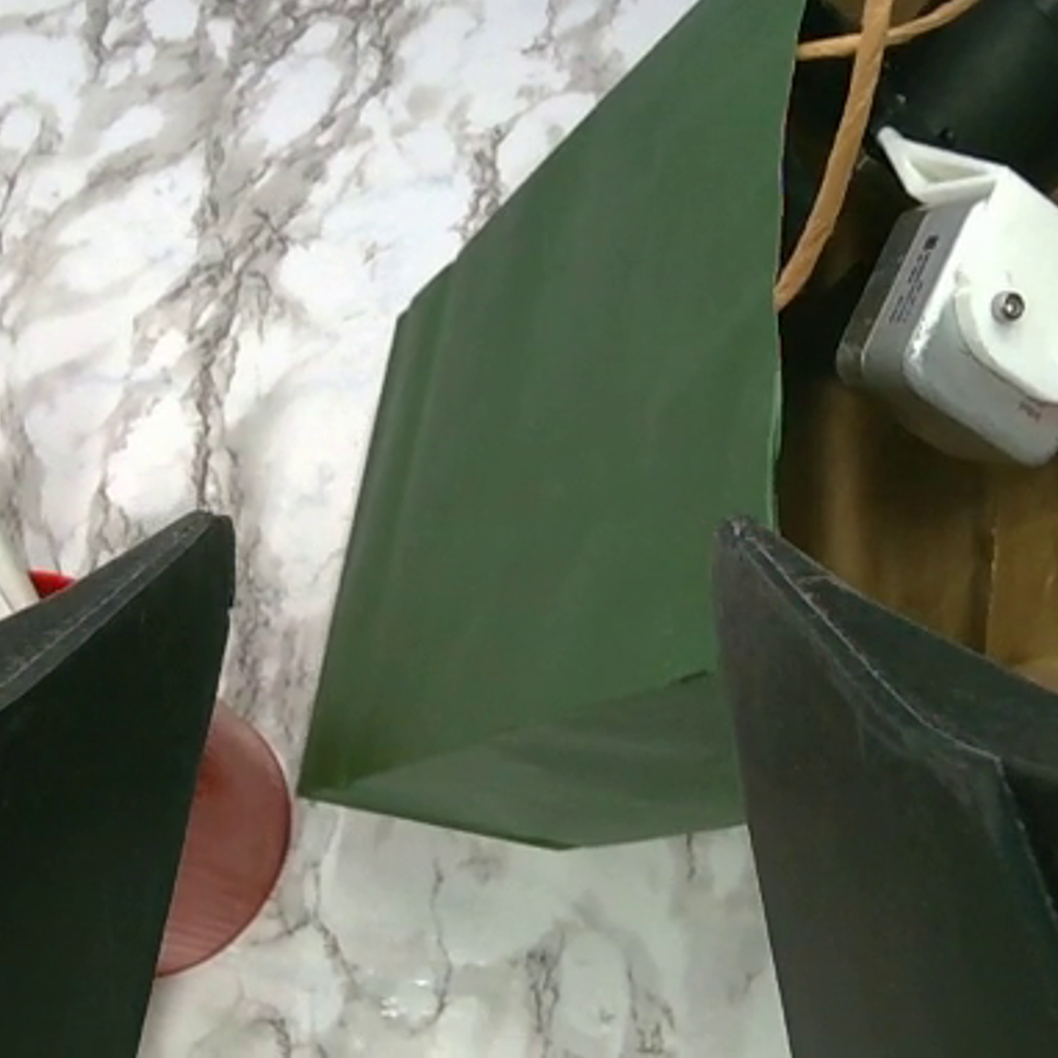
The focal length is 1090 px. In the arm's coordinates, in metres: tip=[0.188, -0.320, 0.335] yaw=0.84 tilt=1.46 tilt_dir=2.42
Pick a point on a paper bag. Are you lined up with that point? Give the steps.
Paper bag: pixel (577, 408)
Going straight down, the gripper lands at: (574, 907)
Error right in the image: about 0.014 m
Error up in the image: about 0.080 m
Image right, in the arm's axes = (cos(yaw), sin(yaw)) = (cos(0.84), sin(0.84)) = (0.667, 0.745)
Image up, in the arm's axes = (-sin(yaw), cos(yaw)) = (-0.745, 0.667)
Move = error right * image right + error up * image up = 0.014 * (0.667, 0.745) + 0.080 * (-0.745, 0.667) = (-0.050, 0.064) m
Target = tip + move = (0.188, -0.320) + (-0.050, 0.064) = (0.138, -0.256) m
Distance to move = sqrt((-0.050)^2 + 0.064^2) = 0.081 m
Lined up (within 0.02 m)? 0.081 >= 0.02, so no
